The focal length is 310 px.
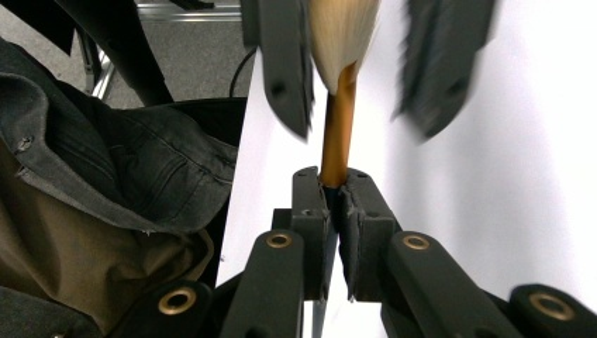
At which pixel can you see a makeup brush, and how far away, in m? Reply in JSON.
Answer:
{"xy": [338, 106], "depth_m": 0.086}

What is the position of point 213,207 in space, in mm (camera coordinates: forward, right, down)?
(304, -84, 39)

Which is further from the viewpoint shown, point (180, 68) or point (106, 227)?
point (180, 68)

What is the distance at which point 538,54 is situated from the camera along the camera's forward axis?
0.716 ft

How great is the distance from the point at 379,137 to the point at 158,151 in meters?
0.222

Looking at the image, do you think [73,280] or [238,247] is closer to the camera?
[238,247]

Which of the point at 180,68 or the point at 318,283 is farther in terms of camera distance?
the point at 180,68

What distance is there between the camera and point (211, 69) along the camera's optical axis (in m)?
0.962

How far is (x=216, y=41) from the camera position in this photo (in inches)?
39.38

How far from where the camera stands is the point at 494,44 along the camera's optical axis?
0.226m

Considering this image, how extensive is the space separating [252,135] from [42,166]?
157 millimetres

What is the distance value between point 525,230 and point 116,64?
1.614 feet

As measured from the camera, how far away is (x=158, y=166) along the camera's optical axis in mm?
303

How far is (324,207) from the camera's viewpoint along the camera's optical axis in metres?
0.080

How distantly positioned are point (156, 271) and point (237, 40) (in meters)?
0.874

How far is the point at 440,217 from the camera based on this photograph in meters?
0.186

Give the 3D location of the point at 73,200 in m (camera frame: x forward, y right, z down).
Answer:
(0.240, -0.177, 0.025)

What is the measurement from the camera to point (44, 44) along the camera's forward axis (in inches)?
39.26
